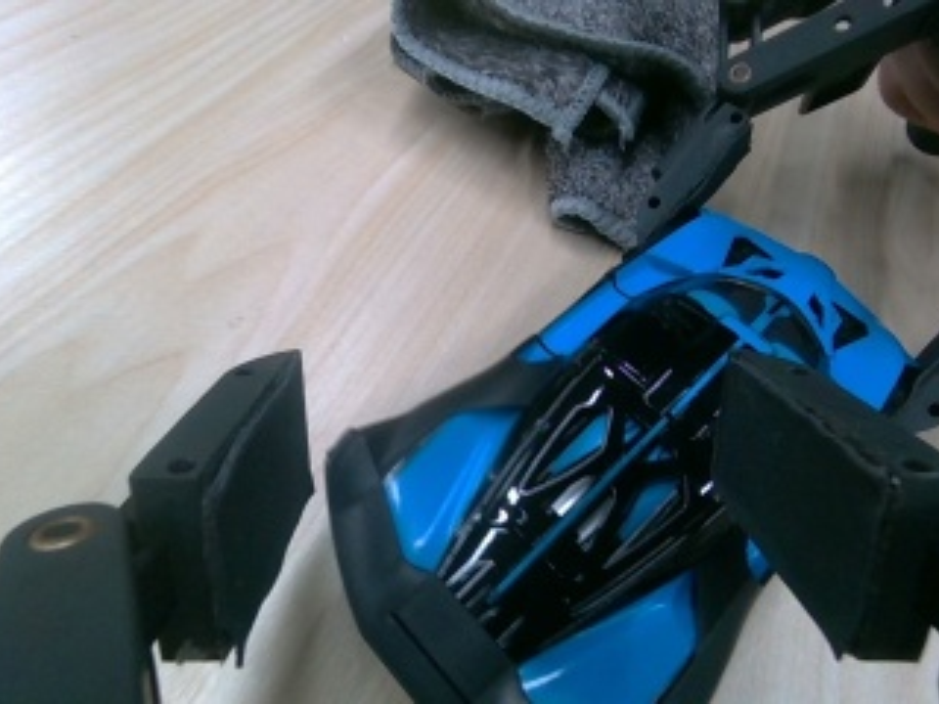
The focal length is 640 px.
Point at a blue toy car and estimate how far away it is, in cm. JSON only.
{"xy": [556, 570], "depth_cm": 9.1}
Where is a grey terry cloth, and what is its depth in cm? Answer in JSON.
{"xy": [594, 66], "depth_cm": 17.5}
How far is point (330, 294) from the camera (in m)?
0.161
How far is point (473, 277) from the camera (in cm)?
17.2
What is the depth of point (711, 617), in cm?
8.9
